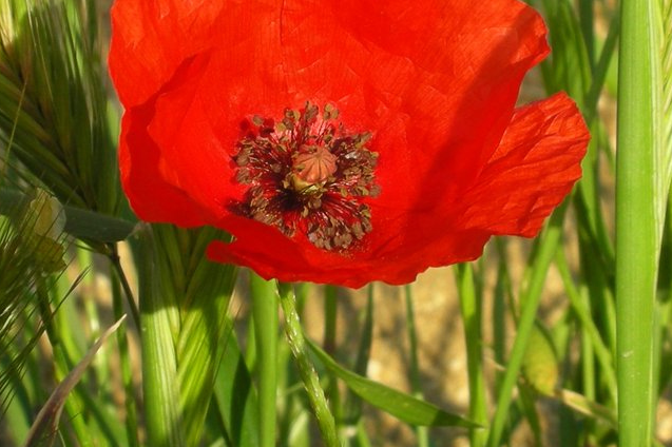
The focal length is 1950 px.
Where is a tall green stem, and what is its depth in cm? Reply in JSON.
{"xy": [636, 258], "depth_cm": 24.7}
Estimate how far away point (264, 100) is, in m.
0.29
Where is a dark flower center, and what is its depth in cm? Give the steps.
Position in the image: (307, 176)
Opposite edges: (248, 122), (367, 232)
Apparent size = √((367 − 248)² + (232 − 122)²) = 162 px
Physical size ≈ 2.4 cm
Depth = focal length × physical size / apparent size = 1950 × 2.4 / 162 = 28.9 cm
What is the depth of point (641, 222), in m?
0.25
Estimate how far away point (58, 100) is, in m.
0.26
